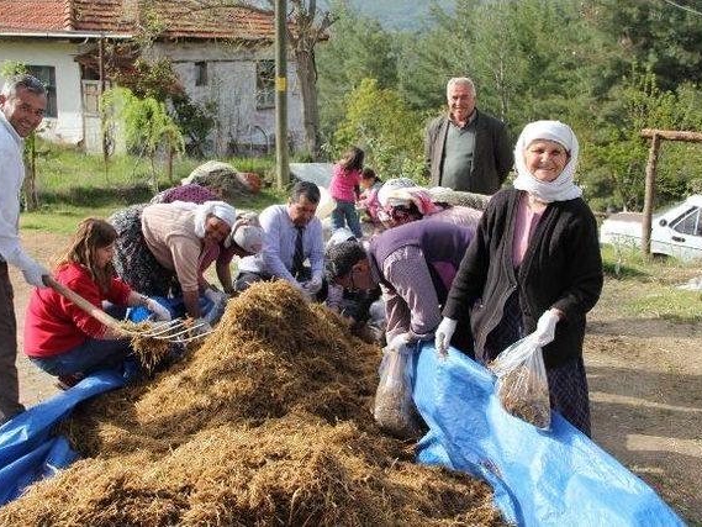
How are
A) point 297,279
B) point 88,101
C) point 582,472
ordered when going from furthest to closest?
point 88,101
point 297,279
point 582,472

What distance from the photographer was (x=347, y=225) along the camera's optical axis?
8.42 metres

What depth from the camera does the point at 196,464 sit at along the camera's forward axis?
95.9 inches

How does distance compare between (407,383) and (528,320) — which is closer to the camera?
(528,320)

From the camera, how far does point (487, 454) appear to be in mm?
3015

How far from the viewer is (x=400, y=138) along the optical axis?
58.6ft

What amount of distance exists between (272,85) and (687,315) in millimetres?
14917

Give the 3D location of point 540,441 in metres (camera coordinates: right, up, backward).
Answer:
(0.68, -0.63, -2.74)

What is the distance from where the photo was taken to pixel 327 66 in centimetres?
5837

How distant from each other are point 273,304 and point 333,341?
460 millimetres

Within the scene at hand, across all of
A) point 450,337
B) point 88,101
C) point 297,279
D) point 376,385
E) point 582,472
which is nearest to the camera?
point 582,472

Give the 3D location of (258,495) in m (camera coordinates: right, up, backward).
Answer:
(-0.27, -0.67, -2.24)

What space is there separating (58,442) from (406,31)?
68.5m

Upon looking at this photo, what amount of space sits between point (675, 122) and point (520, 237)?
1563cm

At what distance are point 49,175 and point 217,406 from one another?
10.3 metres

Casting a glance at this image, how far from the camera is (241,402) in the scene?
340cm

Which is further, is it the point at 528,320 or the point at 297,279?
the point at 297,279

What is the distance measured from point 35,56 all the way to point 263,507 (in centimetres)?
1746

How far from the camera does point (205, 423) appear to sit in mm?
3328

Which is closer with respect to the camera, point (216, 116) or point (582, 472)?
point (582, 472)

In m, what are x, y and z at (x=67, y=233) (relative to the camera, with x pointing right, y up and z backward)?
(-3.28, 0.34, -8.98)

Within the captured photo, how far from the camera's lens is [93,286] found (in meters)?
3.74

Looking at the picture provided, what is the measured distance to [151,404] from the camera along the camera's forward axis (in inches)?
141
